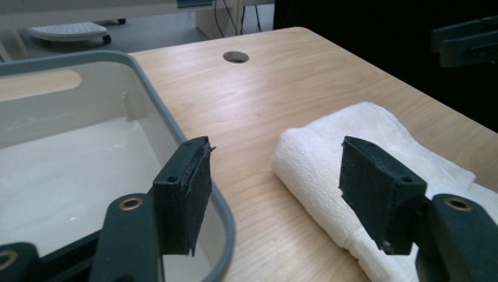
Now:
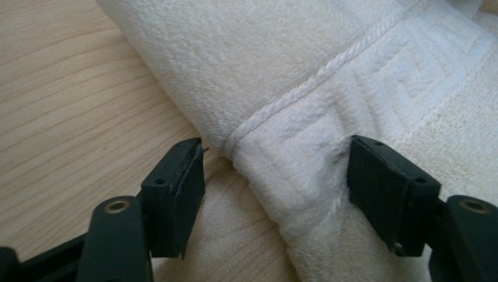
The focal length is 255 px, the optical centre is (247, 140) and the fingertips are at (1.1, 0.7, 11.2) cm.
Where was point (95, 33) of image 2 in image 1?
[260, 174]
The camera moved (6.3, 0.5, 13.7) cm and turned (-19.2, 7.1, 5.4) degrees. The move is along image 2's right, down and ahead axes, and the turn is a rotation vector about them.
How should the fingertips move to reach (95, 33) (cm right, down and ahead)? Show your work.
Same point in image 1: (260, 174)
Lens distortion: small
Corrected for the turn = (260, 174) rotated by (19.2, -7.1, -5.4) degrees = (227, 88)
Disparity in x = 227 - 95 = 132 px
Pixels from centre = 227 - 247 = -20 px
Depth = (focal length · move right - pixels from centre · move ahead) / disparity = (255 · 6.3 - (-20) · 13.7) / 132 = (1606.5 - (-274)) / 132 = 1880.5 / 132 = 14.2 cm
Right of the camera = (x - centre x) · depth / focal length = (95 - 247) · 14.2 / 255 = -8.5 cm
Down from the camera = (y - centre y) · depth / focal length = (33 - 140) · 14.2 / 255 = -6.0 cm
Offset = (right, down, depth) - fingertips = (-8.5, -6.0, 14.2) - (1.1, 0.7, 11.2) = (-9.6, -6.7, 3.0) cm
If I closed now, would that point be between the fingertips? no
